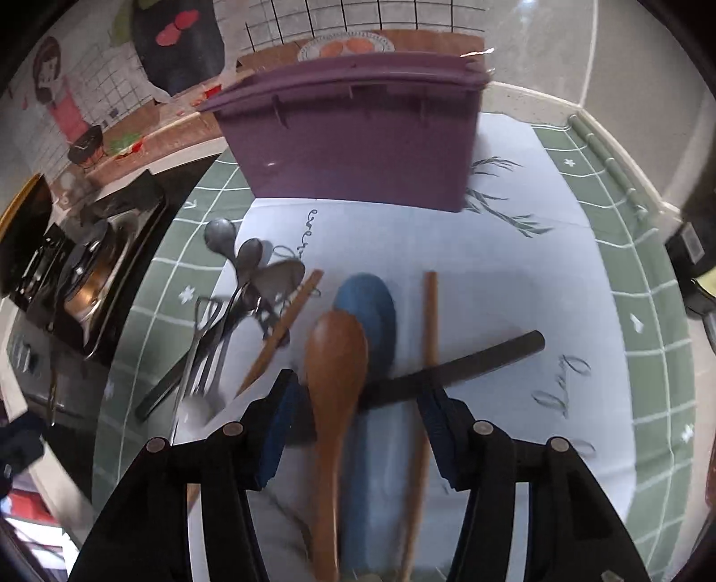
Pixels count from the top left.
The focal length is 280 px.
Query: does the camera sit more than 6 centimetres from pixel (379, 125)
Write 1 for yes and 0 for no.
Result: 1
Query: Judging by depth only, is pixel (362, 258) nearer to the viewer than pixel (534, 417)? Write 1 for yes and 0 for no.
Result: 0
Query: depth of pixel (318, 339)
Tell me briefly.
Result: The estimated depth of pixel (318, 339) from the camera is 12.8 centimetres.
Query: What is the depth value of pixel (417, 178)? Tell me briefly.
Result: The distance from the camera to pixel (417, 178) is 17.0 centimetres.
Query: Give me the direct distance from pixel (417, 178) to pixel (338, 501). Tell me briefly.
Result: The Euclidean distance from pixel (417, 178) to pixel (338, 501) measures 19.6 centimetres.
